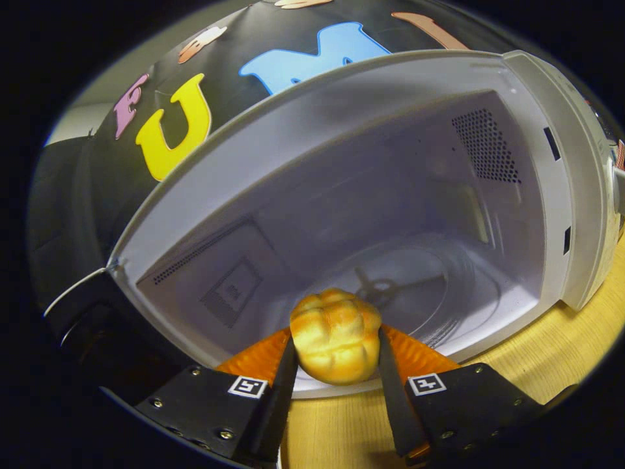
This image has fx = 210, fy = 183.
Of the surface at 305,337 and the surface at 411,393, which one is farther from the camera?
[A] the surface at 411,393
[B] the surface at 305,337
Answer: B
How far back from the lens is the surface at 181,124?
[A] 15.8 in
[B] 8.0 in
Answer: A
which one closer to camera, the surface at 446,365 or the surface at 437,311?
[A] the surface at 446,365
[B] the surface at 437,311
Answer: A
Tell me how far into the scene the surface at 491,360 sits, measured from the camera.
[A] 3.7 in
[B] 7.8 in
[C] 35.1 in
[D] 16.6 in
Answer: A
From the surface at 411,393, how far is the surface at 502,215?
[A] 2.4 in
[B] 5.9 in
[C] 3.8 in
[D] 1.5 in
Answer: B
